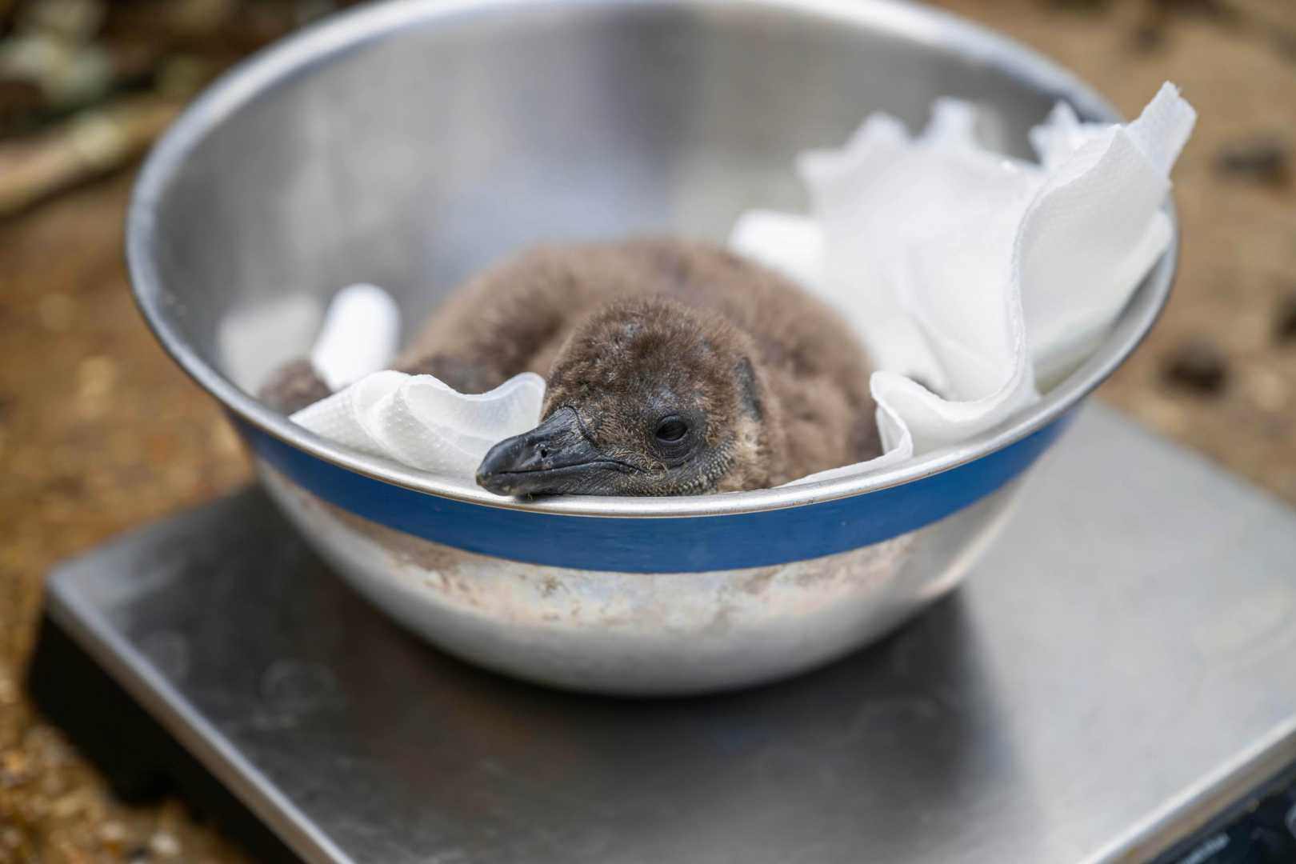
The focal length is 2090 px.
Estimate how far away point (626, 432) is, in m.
0.447
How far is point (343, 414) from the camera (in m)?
0.455
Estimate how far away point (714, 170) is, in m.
0.657
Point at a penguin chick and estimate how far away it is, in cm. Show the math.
Pixel: (654, 370)
Endpoints: (280, 385), (871, 401)
Size in pixels = sqrt((871 - 280)^2 + (401 - 385)^2) = 591 px
Actual size ≈ 13.5 cm
Depth = focal length * actual size / size in pixels = 2090 * 13.5 / 591 = 47.7 cm
